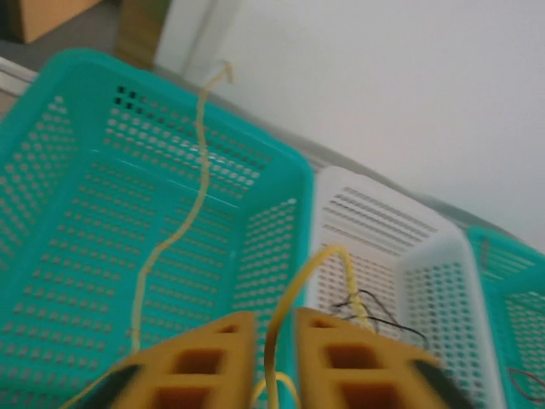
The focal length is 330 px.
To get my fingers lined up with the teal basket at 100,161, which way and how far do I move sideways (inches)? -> Left: 7.2 in
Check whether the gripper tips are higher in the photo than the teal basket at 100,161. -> No
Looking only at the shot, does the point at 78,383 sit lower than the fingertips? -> Yes
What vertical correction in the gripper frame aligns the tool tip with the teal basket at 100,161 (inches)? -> Down: 1.8 in
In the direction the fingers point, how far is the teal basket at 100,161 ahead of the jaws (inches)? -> 10.6 in
